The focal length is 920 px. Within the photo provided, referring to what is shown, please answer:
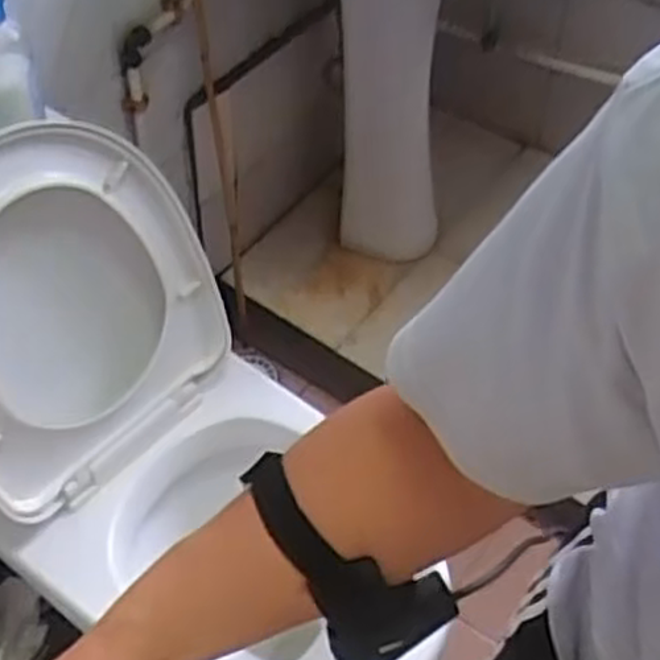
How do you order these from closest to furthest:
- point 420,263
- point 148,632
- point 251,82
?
point 148,632 → point 251,82 → point 420,263

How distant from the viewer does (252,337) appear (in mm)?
1677

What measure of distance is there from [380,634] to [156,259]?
25.17 inches

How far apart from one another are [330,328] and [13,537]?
828 millimetres

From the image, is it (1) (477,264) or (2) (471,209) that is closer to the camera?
(1) (477,264)

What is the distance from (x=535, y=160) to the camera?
1827 mm

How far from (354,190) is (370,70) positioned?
0.747ft

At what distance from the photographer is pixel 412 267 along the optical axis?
1743mm

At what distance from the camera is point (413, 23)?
1.474 m

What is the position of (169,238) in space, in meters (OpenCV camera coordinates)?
(-0.183, -0.105, 1.037)

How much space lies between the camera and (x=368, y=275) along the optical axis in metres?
1.745

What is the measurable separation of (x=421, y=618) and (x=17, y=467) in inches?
24.51

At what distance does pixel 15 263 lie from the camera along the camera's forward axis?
0.910 metres

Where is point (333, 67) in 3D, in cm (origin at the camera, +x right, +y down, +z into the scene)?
(0.6, -45.5, 156.6)

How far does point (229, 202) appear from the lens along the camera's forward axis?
1588 mm

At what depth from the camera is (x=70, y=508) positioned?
105.6 centimetres

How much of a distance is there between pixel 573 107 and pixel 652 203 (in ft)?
5.831

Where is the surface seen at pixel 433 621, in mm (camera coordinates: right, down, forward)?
(54, 153, 492)

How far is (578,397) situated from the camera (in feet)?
1.049

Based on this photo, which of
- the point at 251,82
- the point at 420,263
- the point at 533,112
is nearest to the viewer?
the point at 251,82

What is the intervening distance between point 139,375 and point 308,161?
2.364 feet

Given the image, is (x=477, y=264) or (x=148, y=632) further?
(x=148, y=632)

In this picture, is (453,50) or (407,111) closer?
(407,111)
